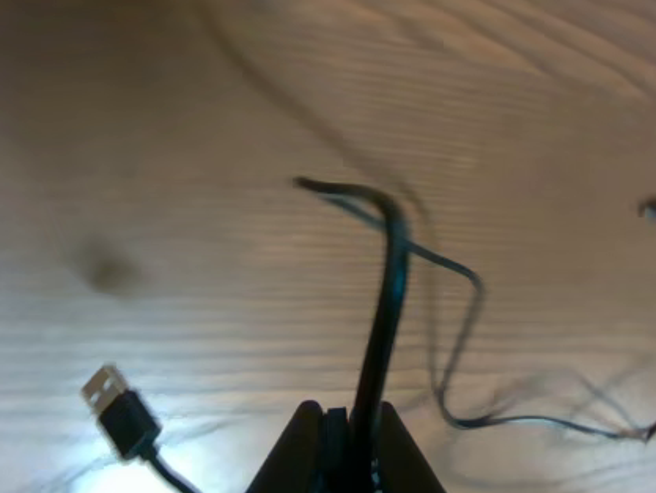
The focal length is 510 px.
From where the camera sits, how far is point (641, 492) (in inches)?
14.88

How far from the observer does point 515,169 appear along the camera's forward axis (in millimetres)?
292

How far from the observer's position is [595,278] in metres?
0.332

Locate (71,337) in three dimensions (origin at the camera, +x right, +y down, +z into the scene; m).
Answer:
(-0.100, 0.036, 0.202)

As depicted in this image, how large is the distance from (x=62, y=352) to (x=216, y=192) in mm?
87

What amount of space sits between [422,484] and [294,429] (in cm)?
2.4

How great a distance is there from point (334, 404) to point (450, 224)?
0.113 m

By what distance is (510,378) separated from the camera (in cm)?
30.6

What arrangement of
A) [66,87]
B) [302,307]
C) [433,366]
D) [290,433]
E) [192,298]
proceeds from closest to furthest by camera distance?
[290,433] → [66,87] → [192,298] → [302,307] → [433,366]

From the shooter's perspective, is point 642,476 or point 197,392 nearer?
point 197,392

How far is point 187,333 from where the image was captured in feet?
0.725

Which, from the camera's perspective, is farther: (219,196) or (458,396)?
(458,396)

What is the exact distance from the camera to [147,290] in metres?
0.213

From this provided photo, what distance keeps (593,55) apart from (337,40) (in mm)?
179

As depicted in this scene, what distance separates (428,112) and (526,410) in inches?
7.63

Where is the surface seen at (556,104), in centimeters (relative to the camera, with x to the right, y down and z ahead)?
(13.7, -8.5, 30.1)

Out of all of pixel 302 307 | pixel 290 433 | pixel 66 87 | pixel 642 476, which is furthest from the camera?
pixel 642 476

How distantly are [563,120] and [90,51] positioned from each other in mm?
258

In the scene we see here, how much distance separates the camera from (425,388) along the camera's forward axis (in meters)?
0.279

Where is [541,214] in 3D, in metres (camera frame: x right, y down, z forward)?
(0.130, -0.019, 0.305)

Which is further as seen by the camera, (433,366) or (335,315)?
(433,366)

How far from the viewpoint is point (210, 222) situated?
0.724 ft

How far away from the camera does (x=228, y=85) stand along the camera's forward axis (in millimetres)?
218
